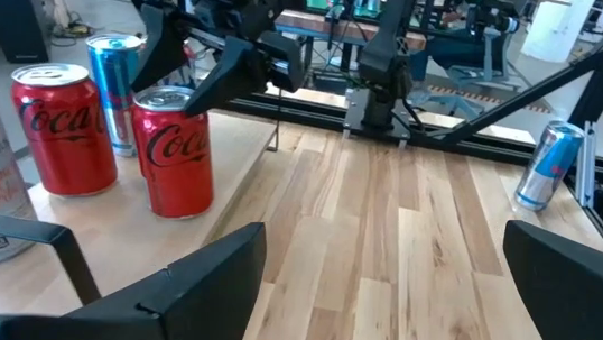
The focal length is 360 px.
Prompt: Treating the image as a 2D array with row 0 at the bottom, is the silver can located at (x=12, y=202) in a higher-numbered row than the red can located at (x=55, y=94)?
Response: No.

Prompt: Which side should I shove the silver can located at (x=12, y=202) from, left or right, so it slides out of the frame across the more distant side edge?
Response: Left.

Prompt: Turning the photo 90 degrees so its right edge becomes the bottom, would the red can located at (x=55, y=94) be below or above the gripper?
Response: Above.

